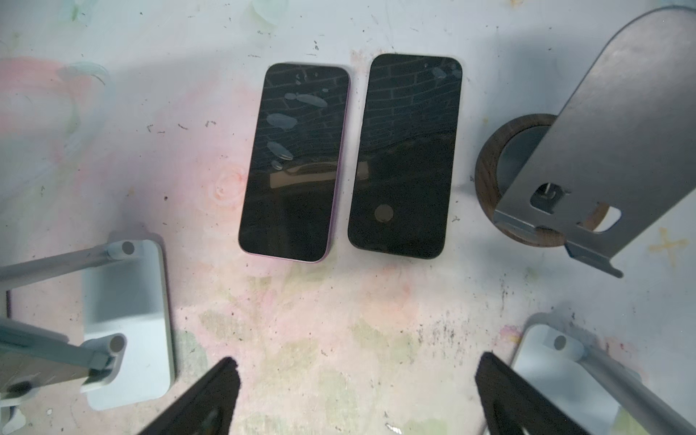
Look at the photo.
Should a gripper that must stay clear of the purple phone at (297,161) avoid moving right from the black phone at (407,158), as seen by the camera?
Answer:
no
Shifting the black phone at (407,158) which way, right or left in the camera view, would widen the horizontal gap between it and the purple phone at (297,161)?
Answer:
right
